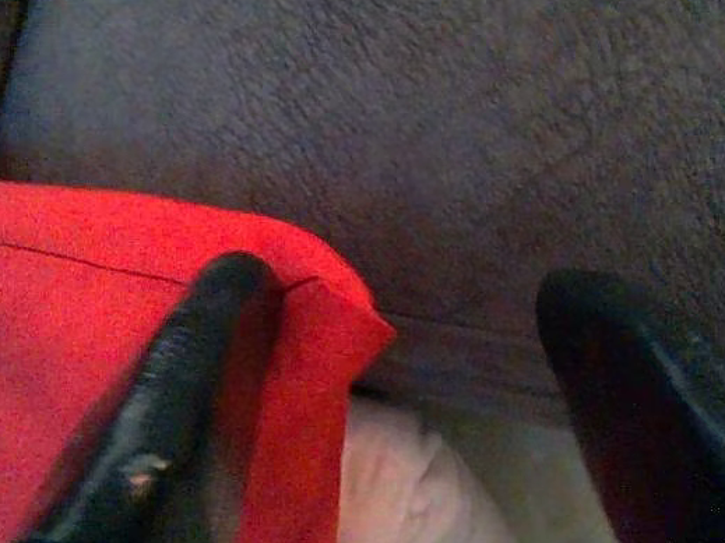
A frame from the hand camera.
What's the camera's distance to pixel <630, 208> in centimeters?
12.1 cm
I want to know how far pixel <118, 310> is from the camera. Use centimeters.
10.9 cm
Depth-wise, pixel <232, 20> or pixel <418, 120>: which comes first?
pixel <418, 120>
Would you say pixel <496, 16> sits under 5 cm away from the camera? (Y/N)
N
